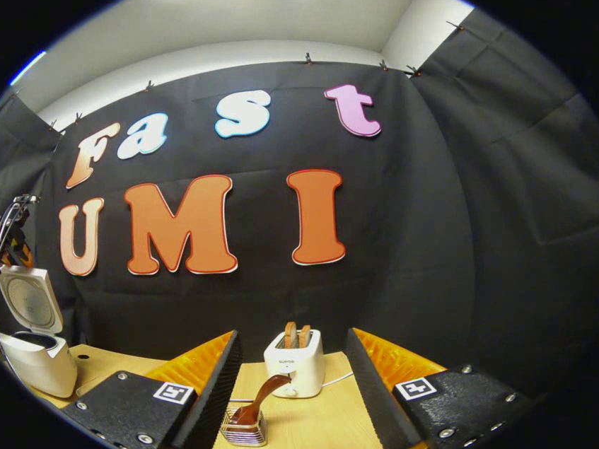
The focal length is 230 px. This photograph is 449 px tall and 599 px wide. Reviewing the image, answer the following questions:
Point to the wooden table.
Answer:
(322, 426)

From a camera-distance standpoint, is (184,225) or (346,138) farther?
(346,138)

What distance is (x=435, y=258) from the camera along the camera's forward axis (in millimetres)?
613

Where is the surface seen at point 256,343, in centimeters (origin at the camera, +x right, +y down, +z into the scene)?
(-12.7, 40.8, 59.1)

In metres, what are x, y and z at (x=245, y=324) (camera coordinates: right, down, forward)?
(-0.156, 0.328, 0.589)

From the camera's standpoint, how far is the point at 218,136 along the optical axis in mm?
660

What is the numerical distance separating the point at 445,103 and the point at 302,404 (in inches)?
48.05

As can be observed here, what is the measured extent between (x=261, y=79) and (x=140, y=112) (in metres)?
0.521

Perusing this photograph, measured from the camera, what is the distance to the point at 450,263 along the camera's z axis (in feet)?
1.990

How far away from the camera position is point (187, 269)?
572mm

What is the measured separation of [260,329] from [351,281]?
1.030 ft

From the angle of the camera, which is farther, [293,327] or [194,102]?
[194,102]

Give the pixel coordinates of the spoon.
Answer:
(251,411)

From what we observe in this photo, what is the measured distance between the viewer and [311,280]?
0.628 m

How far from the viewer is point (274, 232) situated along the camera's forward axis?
0.625 m

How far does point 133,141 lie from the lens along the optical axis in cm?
62.2

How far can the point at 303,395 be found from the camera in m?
0.367

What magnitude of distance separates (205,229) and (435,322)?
2.534 ft
